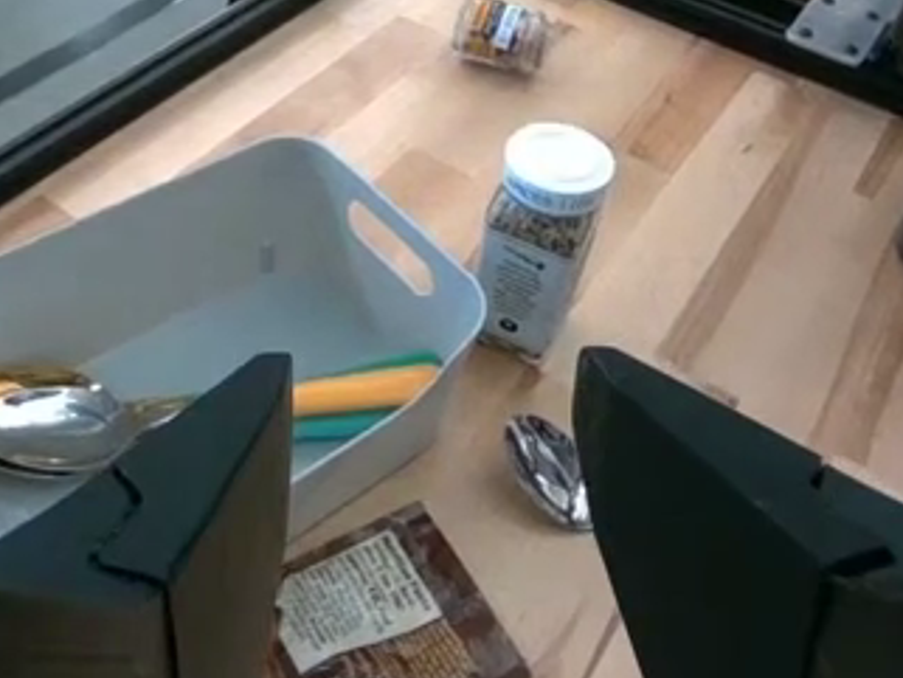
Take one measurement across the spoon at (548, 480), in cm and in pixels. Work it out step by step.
Actual size ≈ 4.4 cm
Opposite edges: (532, 414), (559, 523)
Size in the image = sqrt((559 - 532)^2 + (523 - 414)^2) = 112 px
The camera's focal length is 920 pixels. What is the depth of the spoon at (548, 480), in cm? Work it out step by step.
Depth = focal length * actual size / size in the image = 920 * 4.4 / 112 = 36.1 cm
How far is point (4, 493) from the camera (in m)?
0.36
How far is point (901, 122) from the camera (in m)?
0.58
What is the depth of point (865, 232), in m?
0.50
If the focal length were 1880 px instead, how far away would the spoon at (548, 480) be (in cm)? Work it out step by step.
Depth = focal length * actual size / size in the image = 1880 * 4.4 / 112 = 73.9 cm
